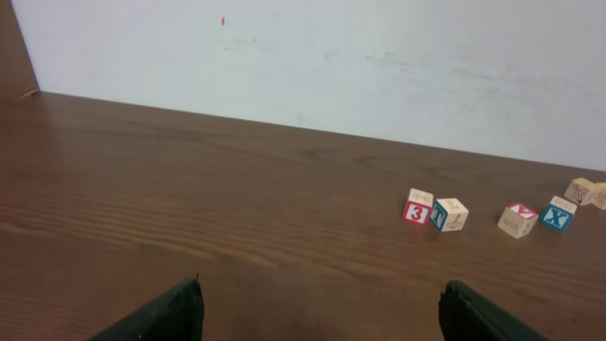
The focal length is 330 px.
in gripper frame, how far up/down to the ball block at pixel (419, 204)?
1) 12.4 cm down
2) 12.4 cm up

1)

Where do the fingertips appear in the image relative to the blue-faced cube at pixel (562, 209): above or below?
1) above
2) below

2)

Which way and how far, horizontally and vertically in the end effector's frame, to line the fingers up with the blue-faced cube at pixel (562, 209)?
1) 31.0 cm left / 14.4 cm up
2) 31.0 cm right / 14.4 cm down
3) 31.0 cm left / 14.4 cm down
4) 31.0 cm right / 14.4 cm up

2)

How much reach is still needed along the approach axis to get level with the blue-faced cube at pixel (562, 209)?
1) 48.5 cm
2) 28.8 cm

2)

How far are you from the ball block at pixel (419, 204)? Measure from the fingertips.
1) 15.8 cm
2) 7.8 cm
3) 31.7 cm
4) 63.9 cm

3)

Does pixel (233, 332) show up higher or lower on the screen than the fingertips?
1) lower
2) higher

1)

